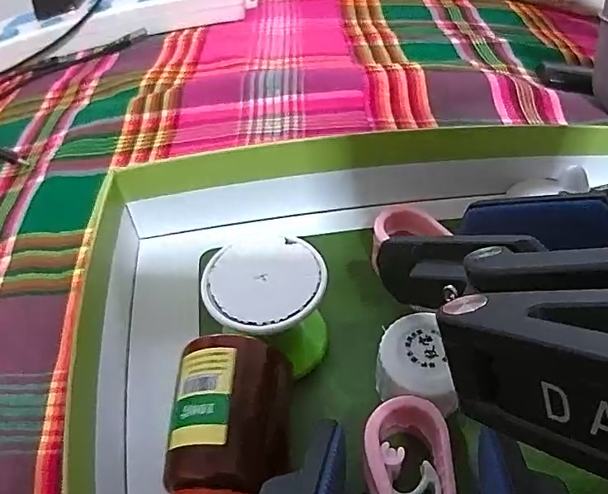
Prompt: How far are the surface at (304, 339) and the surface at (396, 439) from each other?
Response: 3.9 centimetres

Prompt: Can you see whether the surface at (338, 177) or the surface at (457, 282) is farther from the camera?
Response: the surface at (338, 177)

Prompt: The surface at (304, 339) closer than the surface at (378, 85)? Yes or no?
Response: yes

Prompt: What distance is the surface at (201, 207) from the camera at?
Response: 18.6 centimetres

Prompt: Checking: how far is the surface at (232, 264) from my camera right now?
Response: 13.8 centimetres

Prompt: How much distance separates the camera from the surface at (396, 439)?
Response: 12.1 centimetres

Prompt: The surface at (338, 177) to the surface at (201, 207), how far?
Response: 5.1 centimetres

